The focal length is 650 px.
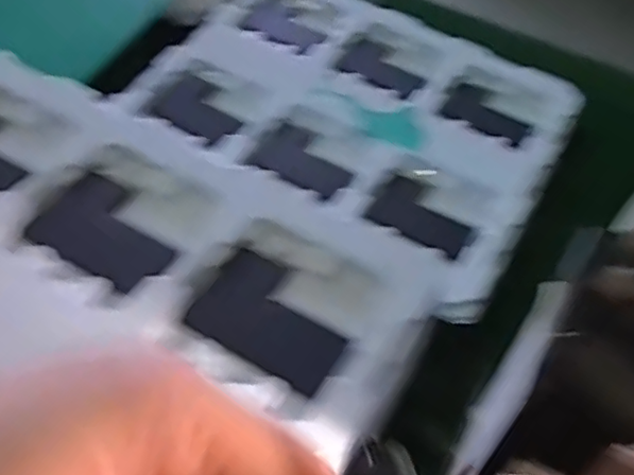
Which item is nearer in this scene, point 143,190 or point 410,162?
point 143,190

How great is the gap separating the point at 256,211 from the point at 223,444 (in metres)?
0.218

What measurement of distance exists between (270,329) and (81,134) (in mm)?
165

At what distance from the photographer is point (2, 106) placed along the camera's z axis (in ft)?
1.246

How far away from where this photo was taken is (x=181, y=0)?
0.589m

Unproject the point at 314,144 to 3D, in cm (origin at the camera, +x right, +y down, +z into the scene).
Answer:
(-0.2, -7.3, 51.2)

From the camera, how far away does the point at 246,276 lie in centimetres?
32.6

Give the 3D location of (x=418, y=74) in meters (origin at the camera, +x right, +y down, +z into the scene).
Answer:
(0.090, -0.144, 0.574)

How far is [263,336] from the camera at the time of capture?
0.310 metres

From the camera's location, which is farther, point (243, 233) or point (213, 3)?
point (213, 3)

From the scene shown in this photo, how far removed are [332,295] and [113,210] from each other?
0.415 feet

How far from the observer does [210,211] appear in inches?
13.49

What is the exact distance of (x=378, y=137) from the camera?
0.521 meters

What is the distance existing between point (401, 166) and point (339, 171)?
4.9cm

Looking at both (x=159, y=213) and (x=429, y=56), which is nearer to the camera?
(x=159, y=213)

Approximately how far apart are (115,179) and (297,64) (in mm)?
260

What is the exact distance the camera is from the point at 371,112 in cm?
54.0

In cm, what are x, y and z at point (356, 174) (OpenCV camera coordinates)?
(3.0, -4.8, 49.2)

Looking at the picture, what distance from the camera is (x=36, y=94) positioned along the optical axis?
38.8 cm

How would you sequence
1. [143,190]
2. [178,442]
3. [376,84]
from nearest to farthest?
[178,442]
[143,190]
[376,84]

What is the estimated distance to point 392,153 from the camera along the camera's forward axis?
510mm

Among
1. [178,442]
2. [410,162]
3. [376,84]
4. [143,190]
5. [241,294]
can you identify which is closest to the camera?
[178,442]

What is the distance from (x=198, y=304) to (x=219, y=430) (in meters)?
0.175
